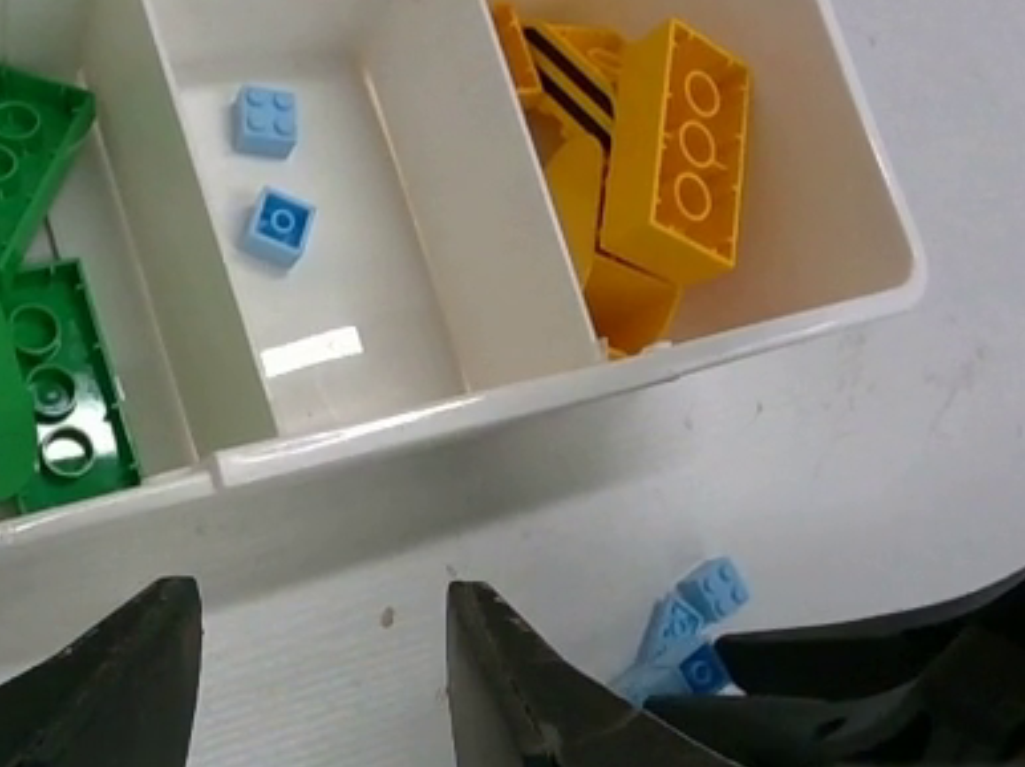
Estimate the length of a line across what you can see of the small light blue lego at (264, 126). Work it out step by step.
Physical size ≈ 1.9 cm
Edges: (261, 154), (269, 88)
Size in the image = √((269 − 261)² + (154 − 88)²) = 66 px
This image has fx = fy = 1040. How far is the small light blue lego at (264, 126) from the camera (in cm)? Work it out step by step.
Distance from the camera = focal length × physical size ÷ size in the image = 1040 × 1.9 ÷ 66 = 29.9 cm
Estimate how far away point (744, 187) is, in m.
0.30
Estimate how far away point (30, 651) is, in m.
0.26
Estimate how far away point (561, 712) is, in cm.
9.4
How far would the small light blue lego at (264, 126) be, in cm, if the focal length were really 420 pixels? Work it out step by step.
Distance from the camera = focal length × physical size ÷ size in the image = 420 × 1.9 ÷ 66 = 12.1 cm
